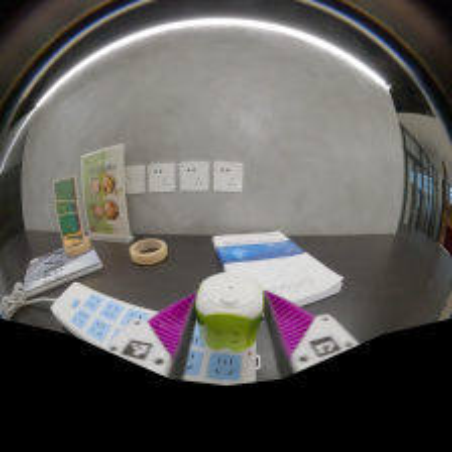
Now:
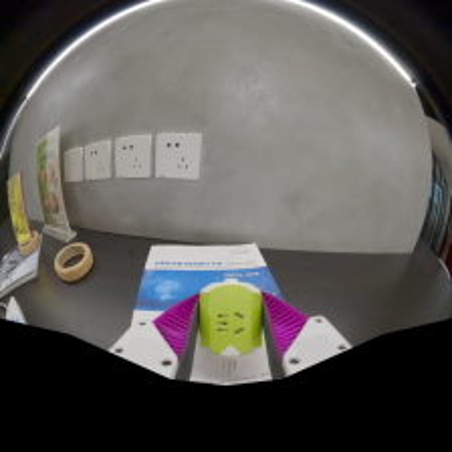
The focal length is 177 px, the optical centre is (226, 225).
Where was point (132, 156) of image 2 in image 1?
[194, 176]
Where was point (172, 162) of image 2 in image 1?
[225, 181]
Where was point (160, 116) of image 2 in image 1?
[214, 149]
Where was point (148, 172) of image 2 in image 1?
[207, 187]
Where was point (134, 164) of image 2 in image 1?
[196, 182]
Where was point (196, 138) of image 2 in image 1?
[239, 165]
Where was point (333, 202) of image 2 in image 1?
[323, 200]
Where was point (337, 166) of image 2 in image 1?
[323, 177]
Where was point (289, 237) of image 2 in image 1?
[298, 226]
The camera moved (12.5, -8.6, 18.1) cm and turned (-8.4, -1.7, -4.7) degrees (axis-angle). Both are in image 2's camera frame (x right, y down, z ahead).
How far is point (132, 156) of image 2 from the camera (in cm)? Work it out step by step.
In image 1: (194, 176)
Lens distortion: too large to triangulate
Depth by eye ≈ 30.0 cm
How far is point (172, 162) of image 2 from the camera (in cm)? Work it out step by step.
In image 1: (225, 181)
Lens distortion: too large to triangulate
Depth by eye ≈ 30.8 cm
